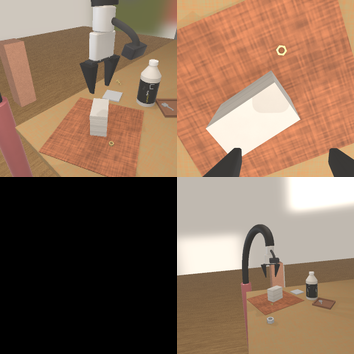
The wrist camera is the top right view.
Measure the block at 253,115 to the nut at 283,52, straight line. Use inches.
Around 4.0 inches.
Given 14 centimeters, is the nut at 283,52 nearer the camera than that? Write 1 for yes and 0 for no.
0
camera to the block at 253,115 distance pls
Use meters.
It's roughly 0.195 meters from the lens.
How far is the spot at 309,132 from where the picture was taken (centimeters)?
28.6 centimeters, roughly.
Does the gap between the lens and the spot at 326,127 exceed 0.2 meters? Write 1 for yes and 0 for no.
1
